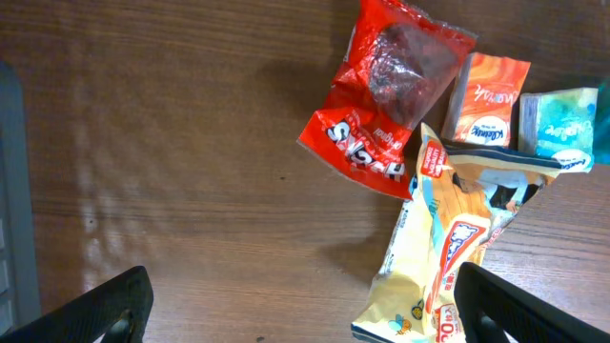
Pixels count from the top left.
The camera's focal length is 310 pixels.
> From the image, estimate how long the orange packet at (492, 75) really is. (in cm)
7.1
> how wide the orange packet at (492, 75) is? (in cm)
4.8
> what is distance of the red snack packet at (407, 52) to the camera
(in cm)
24.0
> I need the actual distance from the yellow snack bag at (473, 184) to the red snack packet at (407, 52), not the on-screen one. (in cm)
11.5
